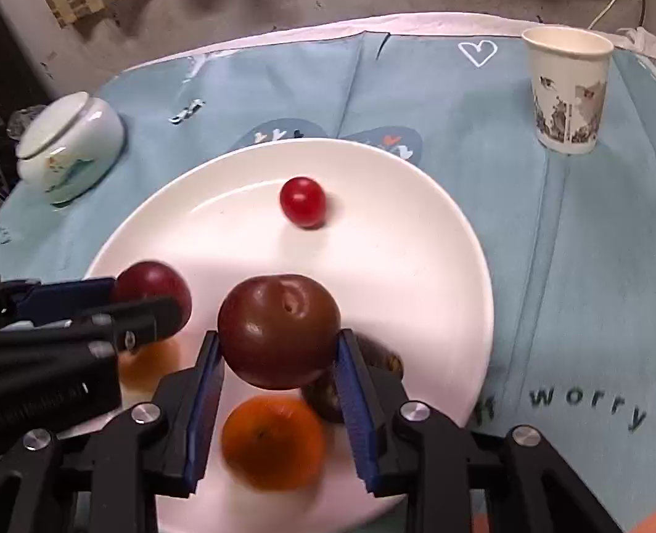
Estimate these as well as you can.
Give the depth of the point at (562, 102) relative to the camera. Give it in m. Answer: About 0.207m.
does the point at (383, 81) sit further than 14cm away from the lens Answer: Yes.
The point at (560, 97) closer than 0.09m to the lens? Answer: No.
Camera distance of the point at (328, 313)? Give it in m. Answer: About 0.114m.
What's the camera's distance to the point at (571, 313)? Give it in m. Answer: About 0.178m.
